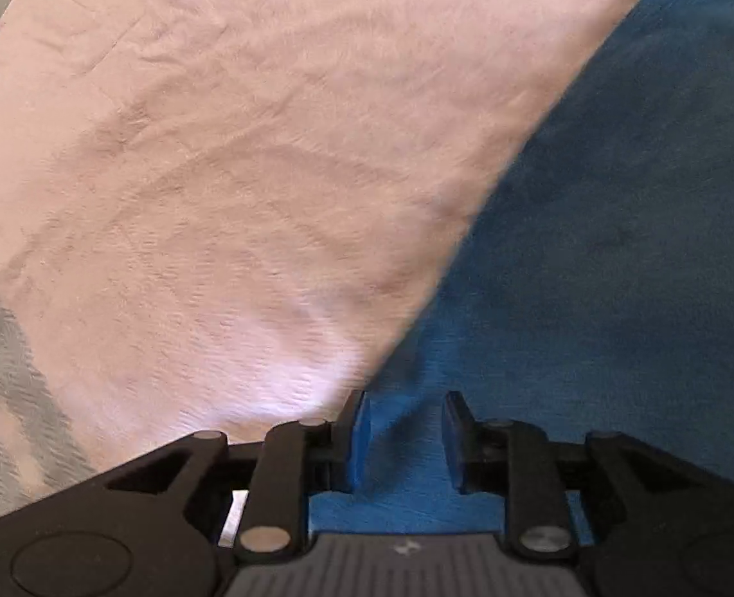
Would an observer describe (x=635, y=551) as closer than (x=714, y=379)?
Yes

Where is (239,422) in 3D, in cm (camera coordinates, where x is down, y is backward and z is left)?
(4.9, -18.4, 5.2)

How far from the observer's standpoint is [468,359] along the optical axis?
0.511 ft

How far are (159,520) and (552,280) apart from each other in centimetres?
13.1

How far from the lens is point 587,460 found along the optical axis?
86 millimetres

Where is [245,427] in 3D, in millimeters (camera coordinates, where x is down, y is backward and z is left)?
(51, -182, 49)

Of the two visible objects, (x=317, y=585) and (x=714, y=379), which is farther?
(x=714, y=379)

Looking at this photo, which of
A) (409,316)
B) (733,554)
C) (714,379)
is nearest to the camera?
(733,554)

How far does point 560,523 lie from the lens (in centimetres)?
6.3

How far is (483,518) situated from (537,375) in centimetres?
5.1

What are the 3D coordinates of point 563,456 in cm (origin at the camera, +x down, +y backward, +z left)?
(3.3, -8.9, -4.0)

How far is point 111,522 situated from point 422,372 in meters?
0.116

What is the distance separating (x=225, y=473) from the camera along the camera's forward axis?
90mm

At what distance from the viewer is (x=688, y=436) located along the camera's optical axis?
12.2 cm

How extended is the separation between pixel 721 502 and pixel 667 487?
0.014 meters

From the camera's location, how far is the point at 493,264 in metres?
0.158

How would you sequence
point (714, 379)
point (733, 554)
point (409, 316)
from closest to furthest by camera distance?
point (733, 554)
point (714, 379)
point (409, 316)

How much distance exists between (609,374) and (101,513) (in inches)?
5.53

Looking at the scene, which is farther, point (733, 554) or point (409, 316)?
point (409, 316)

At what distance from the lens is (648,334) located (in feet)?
0.435

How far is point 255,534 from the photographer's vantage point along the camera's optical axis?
6.5cm

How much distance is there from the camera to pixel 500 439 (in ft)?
0.327
